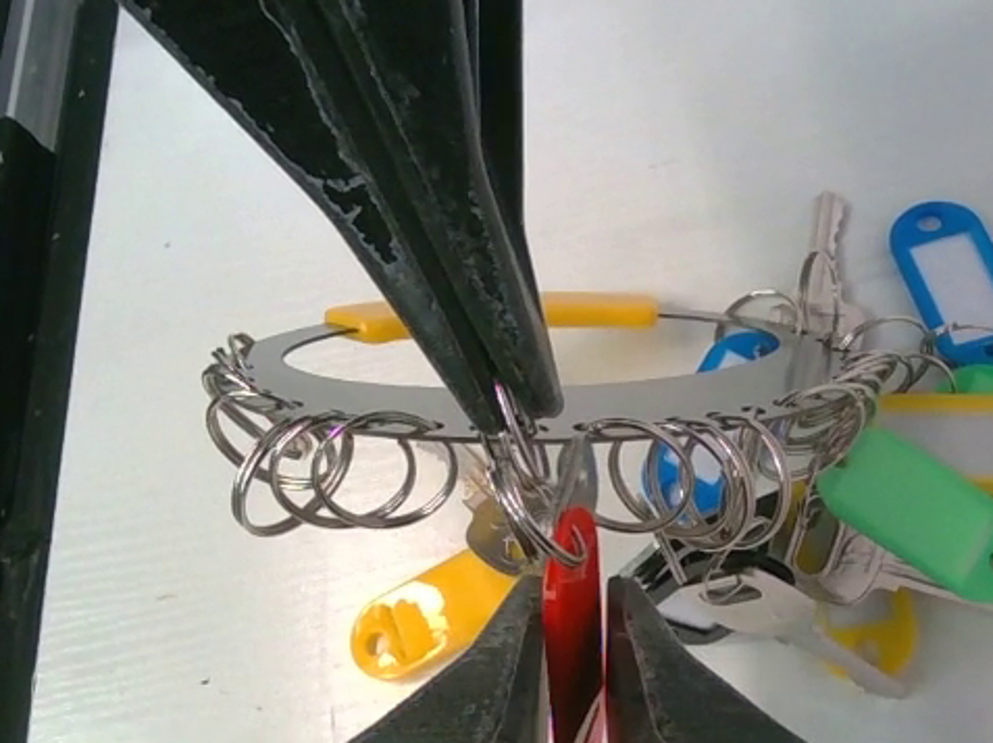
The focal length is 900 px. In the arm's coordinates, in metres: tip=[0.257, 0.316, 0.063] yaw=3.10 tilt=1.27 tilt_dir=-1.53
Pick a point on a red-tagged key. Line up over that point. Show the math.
Red-tagged key: pixel (569, 583)
Where the gripper would land: (575, 594)
Offset right in the picture ~ 0.007 m
Offset up in the picture ~ -0.006 m
Picture right, in the arm's axes = (cos(yaw), sin(yaw)) = (cos(3.10), sin(3.10)) = (-0.999, 0.042)
Picture up, in the arm's axes = (-sin(yaw), cos(yaw)) = (-0.042, -0.999)
Move = offset right * picture right + offset up * picture up = 0.007 * (-0.999, 0.042) + (-0.006) * (-0.042, -0.999) = (-0.007, 0.006) m
Target = tip + move = (0.257, 0.316) + (-0.007, 0.006) = (0.250, 0.322) m
Length of the move = sqrt((-0.007)**2 + 0.006**2) = 0.009 m
Lined up already (within 0.02 m)? 0.009 < 0.02, so yes
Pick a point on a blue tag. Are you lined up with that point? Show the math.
Blue tag: pixel (944, 250)
Where the gripper would land: (575, 594)
Offset right in the picture ~ 0.077 m
Offset up in the picture ~ 0.095 m
Picture right, in the arm's axes = (cos(yaw), sin(yaw)) = (cos(3.10), sin(3.10)) = (-0.999, 0.042)
Picture up, in the arm's axes = (-sin(yaw), cos(yaw)) = (-0.042, -0.999)
Move = offset right * picture right + offset up * picture up = 0.077 * (-0.999, 0.042) + 0.095 * (-0.042, -0.999) = (-0.081, -0.092) m
Target = tip + move = (0.257, 0.316) + (-0.081, -0.092) = (0.176, 0.224) m
Length of the move = sqrt((-0.081)**2 + (-0.092)**2) = 0.123 m
Lined up (within 0.02 m)? 0.123 >= 0.02, so no
